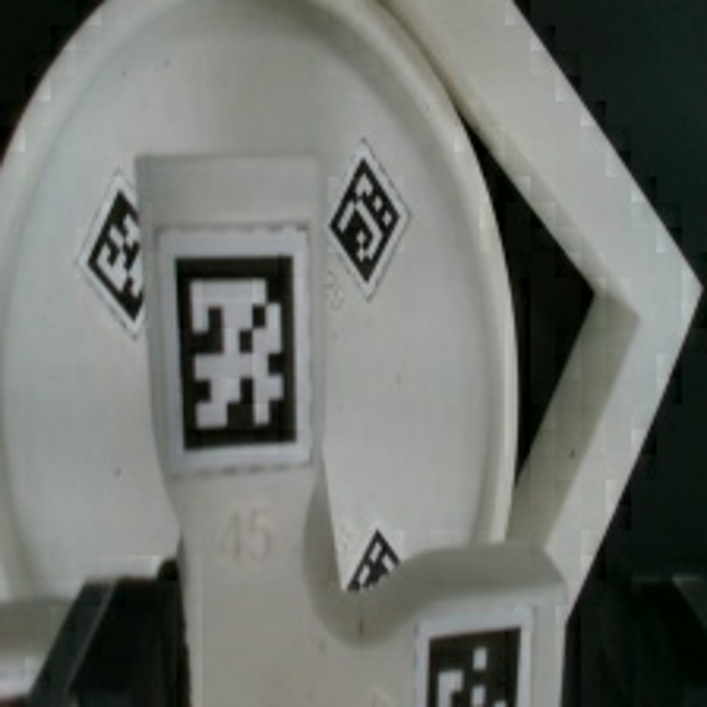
**Question:** From the camera, how far is the spot at pixel (569, 512)? Round it.
**Answer:** 20 cm

**Question:** If I'm looking through this camera, how far away is the spot at pixel (386, 632)? Round it.
**Answer:** 10 cm

**Question:** Estimate depth: the spot at pixel (651, 538). Round it.
**Answer:** 24 cm

**Question:** Which one is farther, camera-wise: the spot at pixel (528, 519) or the spot at pixel (235, 67)?
**Answer:** The spot at pixel (528, 519)

**Question:** Calculate the distance from the spot at pixel (569, 512) to the spot at pixel (651, 538). Round it.
**Answer:** 7 cm

